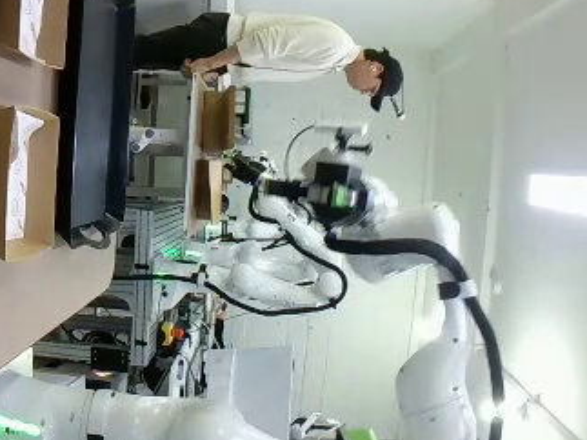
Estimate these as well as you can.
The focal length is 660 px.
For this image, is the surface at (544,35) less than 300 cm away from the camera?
no
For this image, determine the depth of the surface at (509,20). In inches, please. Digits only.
158.2
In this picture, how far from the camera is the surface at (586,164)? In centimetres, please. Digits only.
305.7
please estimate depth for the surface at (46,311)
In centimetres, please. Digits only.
78.6
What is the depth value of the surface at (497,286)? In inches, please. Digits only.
162.3
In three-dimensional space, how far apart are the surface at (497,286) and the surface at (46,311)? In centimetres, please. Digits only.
372.7
